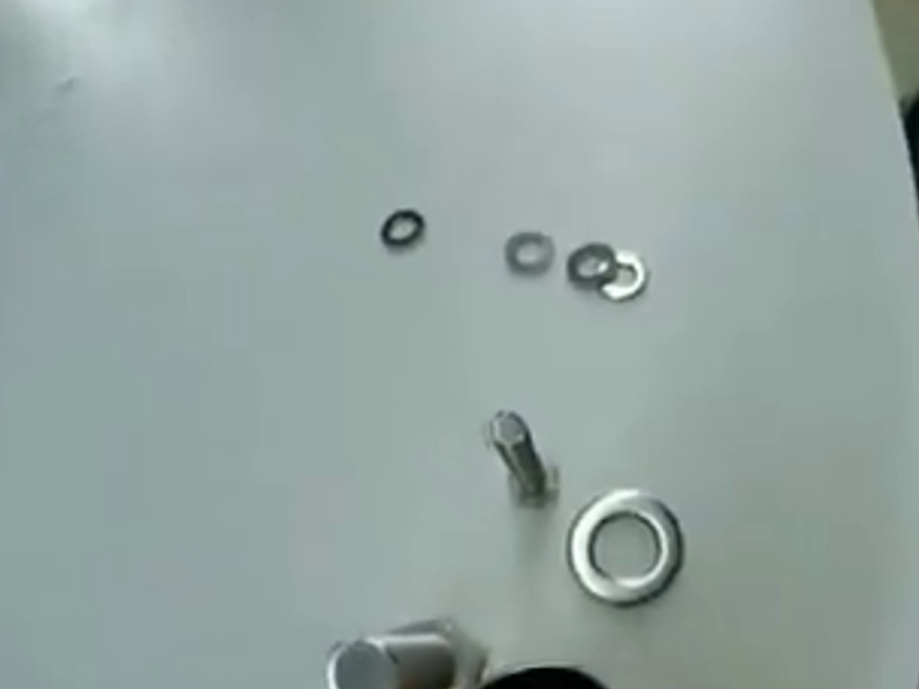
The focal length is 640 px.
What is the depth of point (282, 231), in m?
0.26
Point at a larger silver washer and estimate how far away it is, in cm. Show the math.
Position in the image: (627, 503)
Edge pixels: (585, 508), (664, 587)
Span in pixels = sqrt((664 - 585)^2 + (587 - 508)^2) = 112 px
Physical span ≈ 3.7 cm
Distance from the camera = focal length * physical span / span in pixels = 640 * 3.7 / 112 = 21.1 cm
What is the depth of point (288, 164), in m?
0.28
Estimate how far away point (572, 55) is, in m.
0.28
